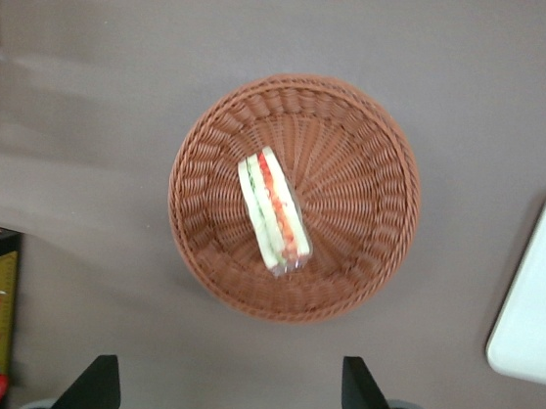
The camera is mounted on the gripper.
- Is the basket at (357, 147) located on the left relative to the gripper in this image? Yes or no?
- No
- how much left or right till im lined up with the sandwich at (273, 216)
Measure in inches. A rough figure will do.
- 1 in right
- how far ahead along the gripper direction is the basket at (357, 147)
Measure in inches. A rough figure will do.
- 13 in
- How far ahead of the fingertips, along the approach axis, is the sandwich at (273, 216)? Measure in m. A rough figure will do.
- 0.25 m
